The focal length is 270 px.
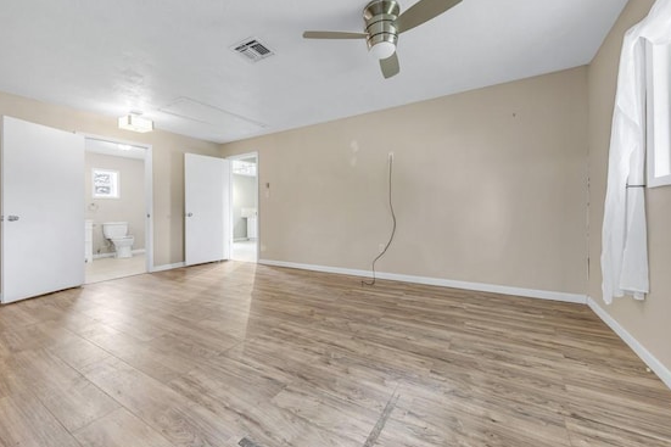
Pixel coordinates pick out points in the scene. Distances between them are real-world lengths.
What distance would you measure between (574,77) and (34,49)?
491cm

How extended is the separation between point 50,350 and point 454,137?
13.4 ft

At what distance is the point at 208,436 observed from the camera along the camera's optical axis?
49.4 inches

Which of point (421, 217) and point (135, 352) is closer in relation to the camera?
point (135, 352)

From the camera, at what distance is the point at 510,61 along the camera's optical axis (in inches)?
96.0

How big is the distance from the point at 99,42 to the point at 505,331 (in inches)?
156

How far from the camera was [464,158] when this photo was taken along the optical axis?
3.14 meters

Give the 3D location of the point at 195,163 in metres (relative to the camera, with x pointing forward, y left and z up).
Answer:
(4.92, 2.46, 1.09)

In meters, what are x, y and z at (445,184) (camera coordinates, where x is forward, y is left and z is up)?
(3.28, -1.37, 0.50)

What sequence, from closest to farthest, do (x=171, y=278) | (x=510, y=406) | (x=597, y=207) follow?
(x=510, y=406) < (x=597, y=207) < (x=171, y=278)

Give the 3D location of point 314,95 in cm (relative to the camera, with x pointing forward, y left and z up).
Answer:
(324, 23, 157)

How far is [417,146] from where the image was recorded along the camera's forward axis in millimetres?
3449

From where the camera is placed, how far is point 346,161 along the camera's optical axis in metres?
4.04

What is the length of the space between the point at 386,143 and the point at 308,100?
3.86 feet

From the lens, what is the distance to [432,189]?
11.0ft

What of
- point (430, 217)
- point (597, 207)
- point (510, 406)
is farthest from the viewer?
point (430, 217)

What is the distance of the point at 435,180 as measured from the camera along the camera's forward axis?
334 centimetres

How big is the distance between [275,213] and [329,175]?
128 centimetres

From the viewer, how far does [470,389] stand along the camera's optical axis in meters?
1.49

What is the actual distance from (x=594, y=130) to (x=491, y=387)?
251 cm

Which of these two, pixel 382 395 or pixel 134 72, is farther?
pixel 134 72

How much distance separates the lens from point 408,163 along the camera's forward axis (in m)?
3.51

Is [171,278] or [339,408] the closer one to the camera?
[339,408]
